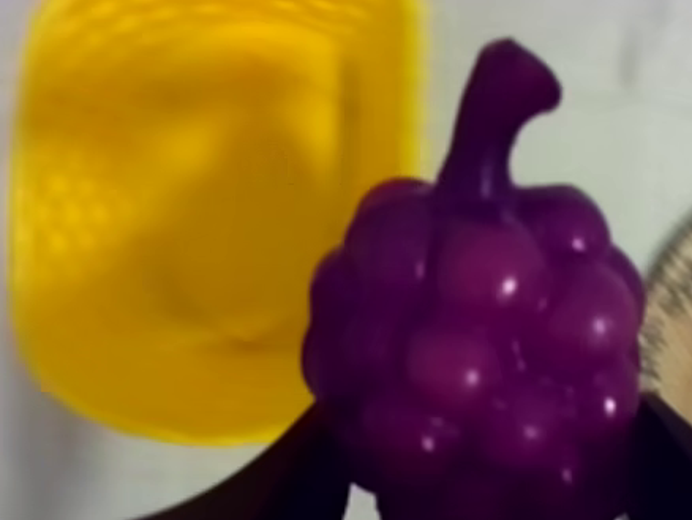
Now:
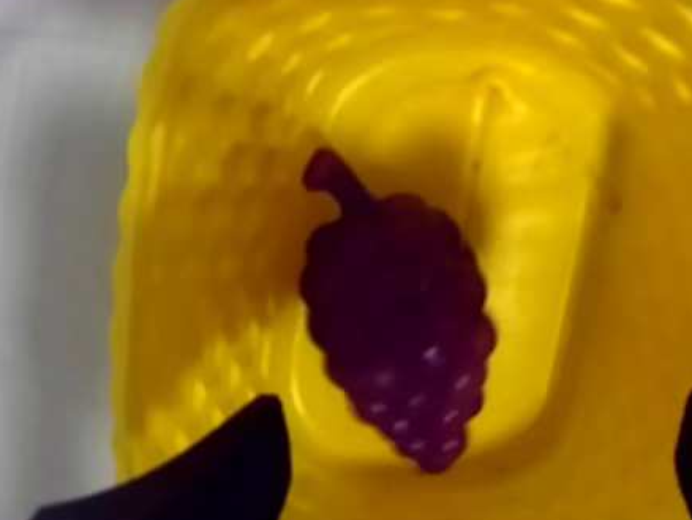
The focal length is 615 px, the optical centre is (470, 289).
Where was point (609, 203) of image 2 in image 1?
[349, 112]
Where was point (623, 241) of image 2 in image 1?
[361, 134]
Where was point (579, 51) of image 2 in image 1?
[302, 12]
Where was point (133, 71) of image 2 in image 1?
hidden
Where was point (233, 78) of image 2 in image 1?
[78, 64]
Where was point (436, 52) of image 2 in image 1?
[216, 40]
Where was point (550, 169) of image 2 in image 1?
[303, 99]
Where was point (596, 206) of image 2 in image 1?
[340, 116]
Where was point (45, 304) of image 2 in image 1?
out of view
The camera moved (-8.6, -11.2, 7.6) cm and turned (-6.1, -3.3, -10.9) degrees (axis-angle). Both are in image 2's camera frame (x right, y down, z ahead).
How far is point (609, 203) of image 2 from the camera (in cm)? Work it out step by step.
Match in image 1: (349, 112)
Lens distortion: too large to triangulate
Depth by eye ≈ 25.6 cm
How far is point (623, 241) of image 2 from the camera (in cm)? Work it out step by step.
Match in image 1: (361, 134)
Lens distortion: small
With the camera's turn undone = (361, 134) rotated by (6.1, 3.3, 10.9) degrees = (432, 49)
Disparity in y = 49 - 241 = -192 px
Pixels from centre = 49 - 289 = -240 px
Depth = (focal length · move down - pixels from centre · move ahead) / disparity = (615 · (-11.2) - (-240) · 7.6) / (-192) = (-6888 - (-1824)) / (-192) = -5064 / (-192) = 26.4 cm
